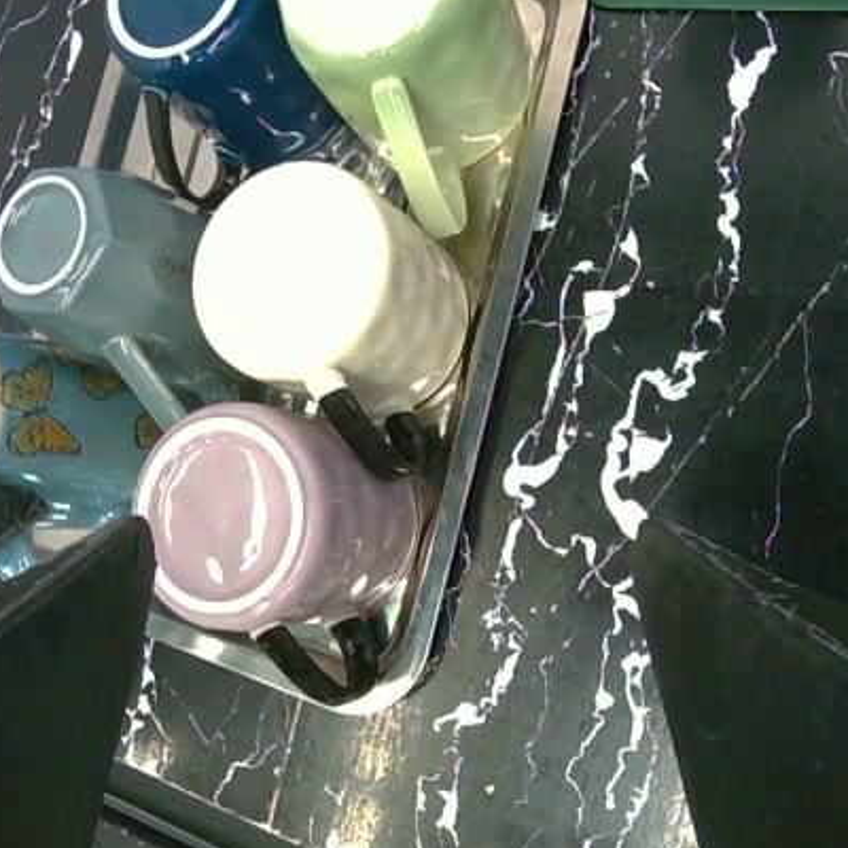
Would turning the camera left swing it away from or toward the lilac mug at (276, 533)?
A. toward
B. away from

A

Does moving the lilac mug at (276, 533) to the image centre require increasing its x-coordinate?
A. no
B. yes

B

